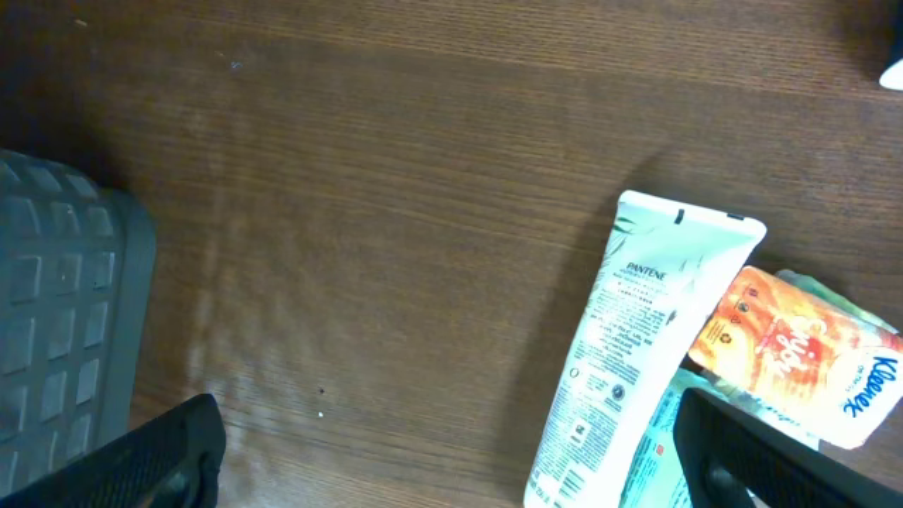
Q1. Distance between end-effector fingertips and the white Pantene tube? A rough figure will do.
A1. It's 18cm.

